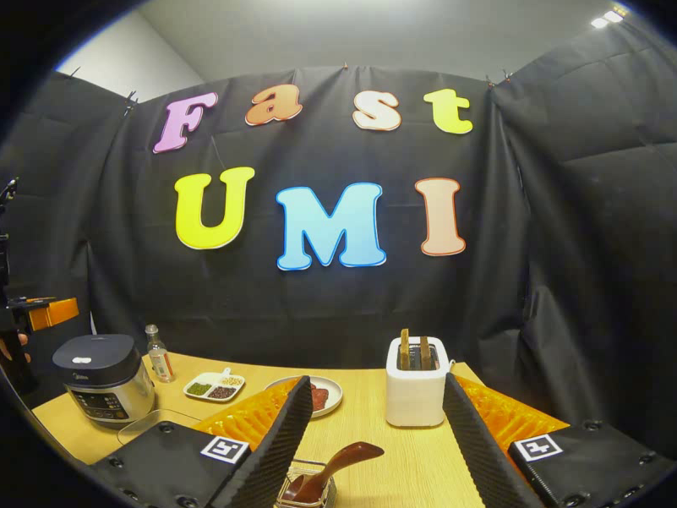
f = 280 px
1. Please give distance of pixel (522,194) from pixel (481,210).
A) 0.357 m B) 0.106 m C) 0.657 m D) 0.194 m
D) 0.194 m
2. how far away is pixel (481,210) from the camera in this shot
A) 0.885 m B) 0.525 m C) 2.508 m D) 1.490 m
A) 0.885 m
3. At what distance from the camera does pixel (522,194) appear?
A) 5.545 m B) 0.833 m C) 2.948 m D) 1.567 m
B) 0.833 m
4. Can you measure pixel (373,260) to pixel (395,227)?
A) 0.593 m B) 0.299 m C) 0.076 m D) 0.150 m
D) 0.150 m
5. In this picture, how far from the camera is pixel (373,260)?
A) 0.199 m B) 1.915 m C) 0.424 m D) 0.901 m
D) 0.901 m
